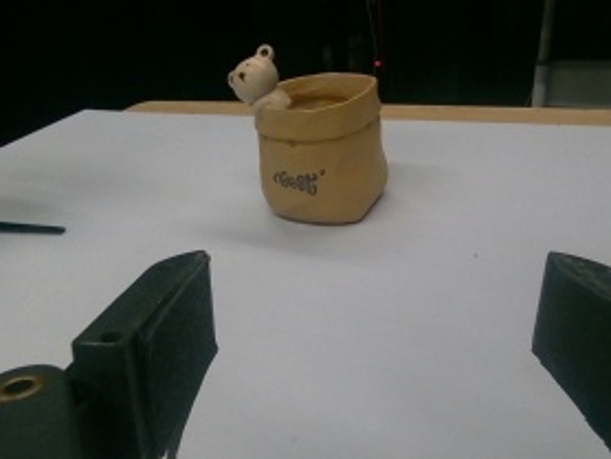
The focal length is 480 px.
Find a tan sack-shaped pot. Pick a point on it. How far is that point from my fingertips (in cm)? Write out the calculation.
Where the fingertips would meet: at (371, 291), depth ≈ 11.2 cm
Tan sack-shaped pot: at (321, 159), depth ≈ 27.7 cm
Ahead = object depth - fingertip depth = 27.7 - 11.2 = 16.5 cm
Right of the fingertips ≈ -1.5 cm
Down from the fingertips ≈ -6.7 cm
Total distance = √(ahead² + right² + down²) = √(16.5² + (-1.5)² + (-6.7)²) = 17.9 cm
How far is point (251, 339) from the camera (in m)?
0.23
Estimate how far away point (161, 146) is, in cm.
48.9
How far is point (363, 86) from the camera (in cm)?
30.2
